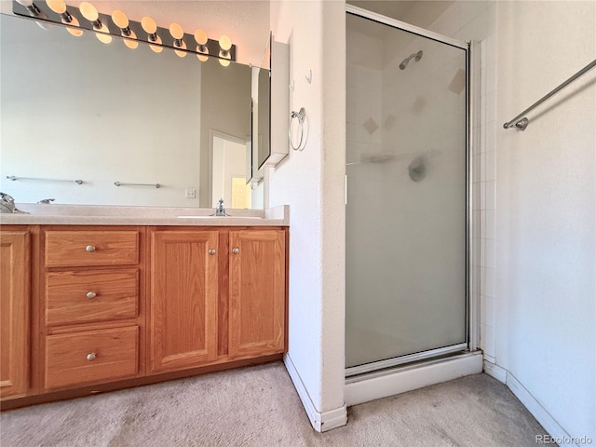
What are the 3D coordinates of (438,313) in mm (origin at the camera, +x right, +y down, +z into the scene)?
(792, 508, 1354)

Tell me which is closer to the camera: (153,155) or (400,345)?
(400,345)

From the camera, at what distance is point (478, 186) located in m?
1.35

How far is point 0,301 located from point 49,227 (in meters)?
0.34

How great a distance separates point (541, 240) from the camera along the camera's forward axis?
1.02 metres

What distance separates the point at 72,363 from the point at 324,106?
5.06 feet

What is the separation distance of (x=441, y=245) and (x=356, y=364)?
31.5 inches

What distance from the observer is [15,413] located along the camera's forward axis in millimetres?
1010

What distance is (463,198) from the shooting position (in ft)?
4.52

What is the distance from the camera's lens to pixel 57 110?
4.75 feet

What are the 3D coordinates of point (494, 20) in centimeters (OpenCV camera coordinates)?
(104, -108, 127)

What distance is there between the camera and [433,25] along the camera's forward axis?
5.42 feet

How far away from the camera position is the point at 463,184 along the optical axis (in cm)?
138

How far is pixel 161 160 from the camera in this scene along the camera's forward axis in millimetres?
1605

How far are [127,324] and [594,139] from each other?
78.7 inches

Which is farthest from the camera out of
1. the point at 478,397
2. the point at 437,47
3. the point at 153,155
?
the point at 153,155

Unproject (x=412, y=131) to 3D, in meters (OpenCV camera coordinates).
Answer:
(0.62, -0.50, 1.30)

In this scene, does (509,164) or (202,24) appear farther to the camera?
(202,24)

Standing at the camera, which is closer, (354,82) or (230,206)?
(354,82)

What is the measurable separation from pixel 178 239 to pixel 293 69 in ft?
3.55

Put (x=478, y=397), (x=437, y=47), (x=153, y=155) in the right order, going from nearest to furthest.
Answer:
1. (x=478, y=397)
2. (x=437, y=47)
3. (x=153, y=155)

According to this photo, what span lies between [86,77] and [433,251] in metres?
2.36

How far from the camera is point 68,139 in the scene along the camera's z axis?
1.46m
